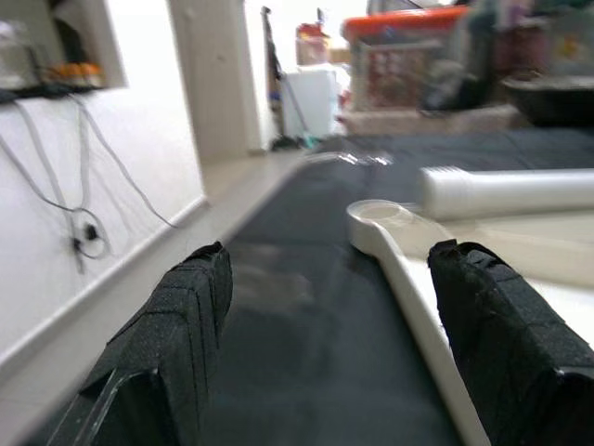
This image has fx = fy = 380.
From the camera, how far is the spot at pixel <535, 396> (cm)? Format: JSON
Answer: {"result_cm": 6.2}
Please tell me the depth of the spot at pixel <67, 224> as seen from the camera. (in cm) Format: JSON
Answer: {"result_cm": 137.8}
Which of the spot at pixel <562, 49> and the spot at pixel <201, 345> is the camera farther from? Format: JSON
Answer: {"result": "spot at pixel <562, 49>"}
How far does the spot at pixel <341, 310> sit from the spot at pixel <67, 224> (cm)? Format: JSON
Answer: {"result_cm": 141.2}
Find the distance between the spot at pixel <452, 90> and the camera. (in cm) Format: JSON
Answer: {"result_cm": 108.7}
